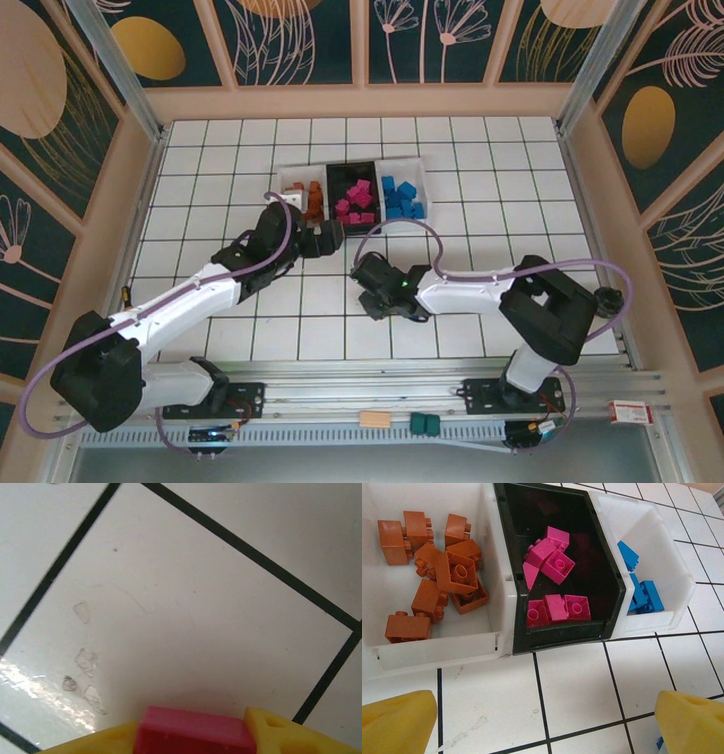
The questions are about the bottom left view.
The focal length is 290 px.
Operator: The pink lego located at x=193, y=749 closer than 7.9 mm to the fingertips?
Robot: no
